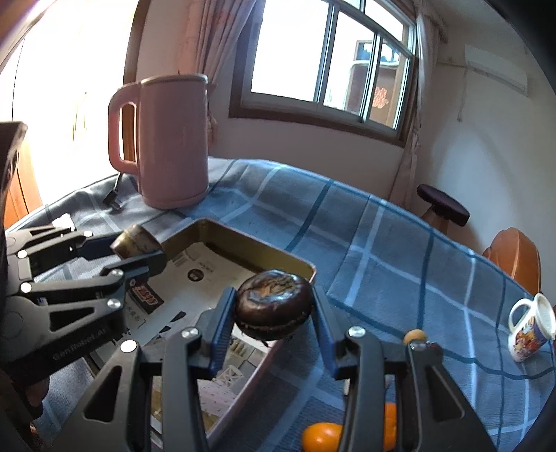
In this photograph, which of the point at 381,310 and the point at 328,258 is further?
the point at 328,258

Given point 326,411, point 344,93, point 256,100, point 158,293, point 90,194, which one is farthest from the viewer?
point 344,93

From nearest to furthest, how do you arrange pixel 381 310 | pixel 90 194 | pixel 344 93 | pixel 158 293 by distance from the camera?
1. pixel 158 293
2. pixel 381 310
3. pixel 90 194
4. pixel 344 93

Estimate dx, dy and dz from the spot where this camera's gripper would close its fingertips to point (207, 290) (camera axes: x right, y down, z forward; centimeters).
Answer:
(-6.9, 2.0, 8.8)

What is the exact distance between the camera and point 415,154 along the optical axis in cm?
179.4

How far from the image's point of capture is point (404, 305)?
0.23 meters

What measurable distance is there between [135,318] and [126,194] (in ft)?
0.97

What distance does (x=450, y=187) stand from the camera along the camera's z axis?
5.545 ft

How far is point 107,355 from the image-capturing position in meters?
0.13

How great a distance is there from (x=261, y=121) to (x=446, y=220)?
5.938 ft

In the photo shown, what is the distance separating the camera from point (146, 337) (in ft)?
0.51

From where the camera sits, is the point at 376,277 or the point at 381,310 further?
the point at 376,277

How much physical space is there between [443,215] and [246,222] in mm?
1968

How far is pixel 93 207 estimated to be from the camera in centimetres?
29.5

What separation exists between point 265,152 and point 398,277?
1.12m

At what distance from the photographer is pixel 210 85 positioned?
28.4 cm

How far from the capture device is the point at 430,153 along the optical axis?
5.855 feet

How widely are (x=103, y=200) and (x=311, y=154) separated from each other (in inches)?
51.69

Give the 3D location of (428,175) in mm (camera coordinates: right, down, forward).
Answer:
(1820, -722, 1881)

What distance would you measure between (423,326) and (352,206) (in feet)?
0.73

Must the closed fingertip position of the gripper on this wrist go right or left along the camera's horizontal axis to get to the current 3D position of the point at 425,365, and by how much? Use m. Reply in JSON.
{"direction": "right", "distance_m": 0.052}

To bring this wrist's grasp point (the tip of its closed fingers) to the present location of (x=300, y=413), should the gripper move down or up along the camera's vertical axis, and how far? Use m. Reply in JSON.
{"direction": "down", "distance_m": 0.103}

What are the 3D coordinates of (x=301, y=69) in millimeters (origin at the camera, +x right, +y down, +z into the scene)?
(193, -1095, 1049)

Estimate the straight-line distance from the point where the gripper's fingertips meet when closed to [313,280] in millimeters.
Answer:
70

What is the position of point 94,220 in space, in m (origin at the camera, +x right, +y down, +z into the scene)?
(-0.307, -0.031, 0.275)

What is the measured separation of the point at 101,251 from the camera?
12.6 cm
